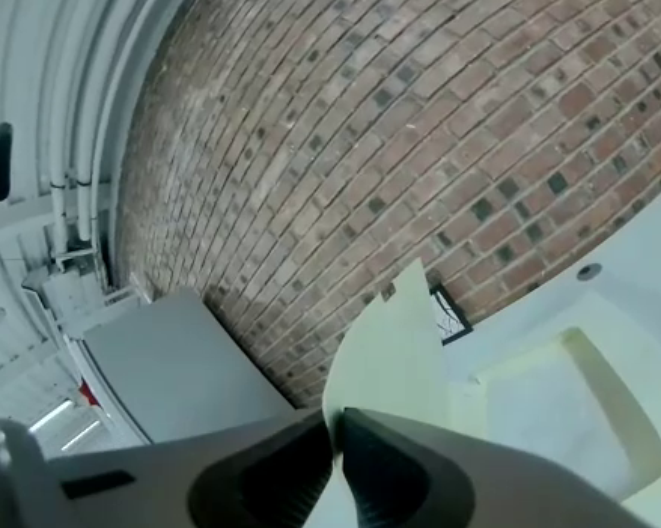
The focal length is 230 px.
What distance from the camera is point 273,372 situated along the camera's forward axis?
0.962 metres

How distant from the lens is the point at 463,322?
0.513 metres

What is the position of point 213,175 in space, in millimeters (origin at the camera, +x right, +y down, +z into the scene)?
(-437, -342, 803)

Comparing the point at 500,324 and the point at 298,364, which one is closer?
the point at 500,324

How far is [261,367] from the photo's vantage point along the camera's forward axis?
3.265 ft

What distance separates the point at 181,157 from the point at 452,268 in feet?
3.606

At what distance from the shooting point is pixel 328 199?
633 mm

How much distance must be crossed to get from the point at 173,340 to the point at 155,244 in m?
0.690

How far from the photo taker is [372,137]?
1.769 feet

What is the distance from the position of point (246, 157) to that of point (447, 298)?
744 millimetres

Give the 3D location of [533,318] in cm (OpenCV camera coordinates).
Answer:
(41.5, 9.6, 36.0)

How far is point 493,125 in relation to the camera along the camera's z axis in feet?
1.354

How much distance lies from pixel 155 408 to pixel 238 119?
3.241 ft

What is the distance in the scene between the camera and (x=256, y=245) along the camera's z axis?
0.795 meters

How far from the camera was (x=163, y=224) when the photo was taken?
3.443 ft

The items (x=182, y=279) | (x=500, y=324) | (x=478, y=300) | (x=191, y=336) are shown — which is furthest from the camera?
(x=182, y=279)

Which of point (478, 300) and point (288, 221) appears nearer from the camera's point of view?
point (478, 300)
